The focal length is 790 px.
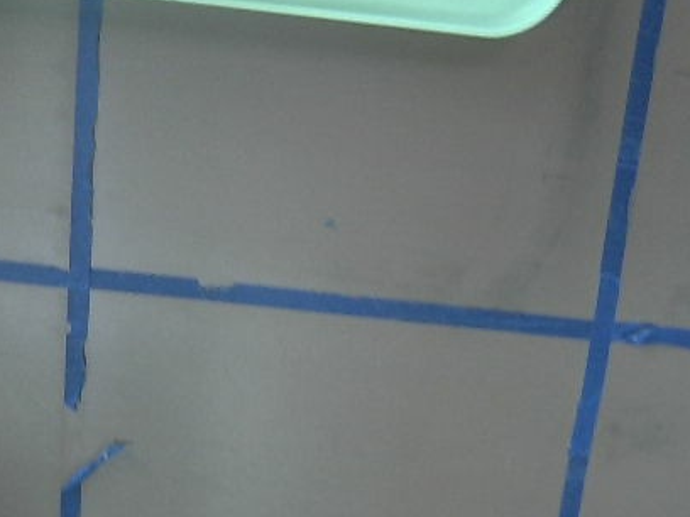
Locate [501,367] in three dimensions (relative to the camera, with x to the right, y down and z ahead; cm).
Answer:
(7.4, 5.2, 36.8)

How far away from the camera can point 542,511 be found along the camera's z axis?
37.9 centimetres

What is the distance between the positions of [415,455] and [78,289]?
17.7cm

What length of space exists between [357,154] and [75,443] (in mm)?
193

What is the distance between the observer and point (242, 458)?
0.38 meters

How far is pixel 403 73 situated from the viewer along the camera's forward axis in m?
0.35

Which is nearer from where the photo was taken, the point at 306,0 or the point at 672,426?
the point at 306,0

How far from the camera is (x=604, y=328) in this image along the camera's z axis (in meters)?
0.36

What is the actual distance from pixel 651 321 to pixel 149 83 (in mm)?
254

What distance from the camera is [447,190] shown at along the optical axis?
1.168ft

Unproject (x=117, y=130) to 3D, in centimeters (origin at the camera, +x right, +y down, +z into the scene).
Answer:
(-10.1, -5.7, 35.5)

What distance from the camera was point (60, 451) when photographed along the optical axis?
0.38 meters

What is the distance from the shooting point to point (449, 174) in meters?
0.35

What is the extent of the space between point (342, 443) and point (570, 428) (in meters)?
0.11

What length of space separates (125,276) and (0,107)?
0.09 m

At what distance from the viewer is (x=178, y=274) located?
36.4 cm

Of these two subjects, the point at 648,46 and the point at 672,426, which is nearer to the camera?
the point at 648,46

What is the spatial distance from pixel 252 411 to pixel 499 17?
211mm

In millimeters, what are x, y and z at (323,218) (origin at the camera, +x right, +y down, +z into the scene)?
(-10, -18, 359)

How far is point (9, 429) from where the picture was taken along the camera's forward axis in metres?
0.38
